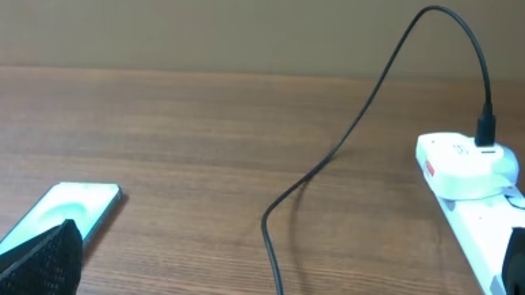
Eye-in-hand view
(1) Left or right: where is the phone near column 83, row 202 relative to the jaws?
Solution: Left, I think.
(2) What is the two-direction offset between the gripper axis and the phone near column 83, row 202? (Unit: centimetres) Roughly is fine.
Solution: Shift 19 centimetres left and 18 centimetres down.
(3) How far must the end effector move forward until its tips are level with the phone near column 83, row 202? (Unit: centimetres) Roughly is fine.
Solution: 23 centimetres ahead.
